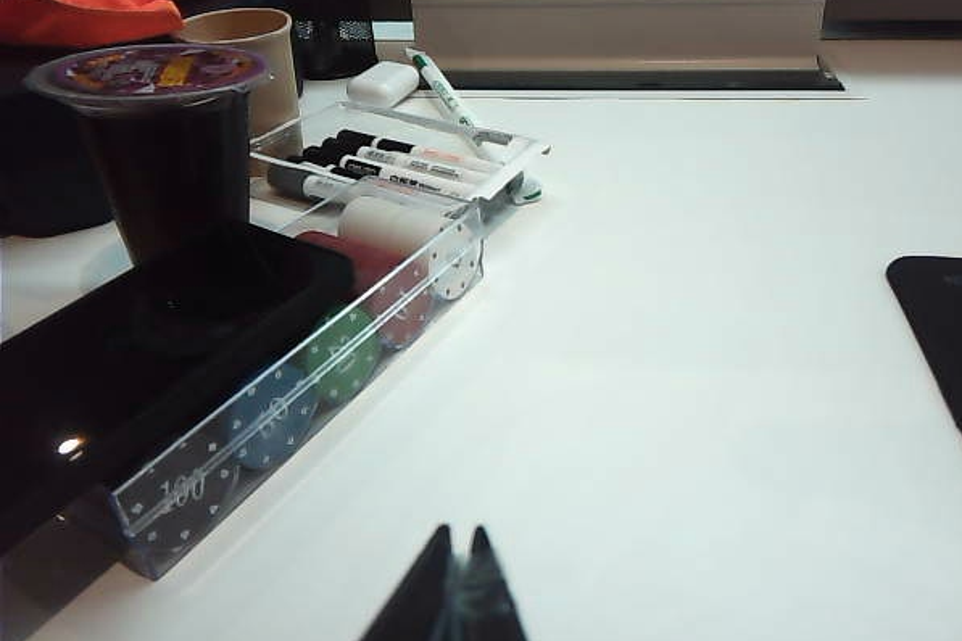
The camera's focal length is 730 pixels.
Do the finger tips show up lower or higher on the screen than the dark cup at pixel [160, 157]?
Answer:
Lower.
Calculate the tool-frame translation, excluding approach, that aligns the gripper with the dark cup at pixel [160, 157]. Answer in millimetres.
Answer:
Left: 146 millimetres, down: 30 millimetres.
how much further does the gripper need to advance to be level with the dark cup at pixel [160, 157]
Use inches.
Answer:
8.7 inches.
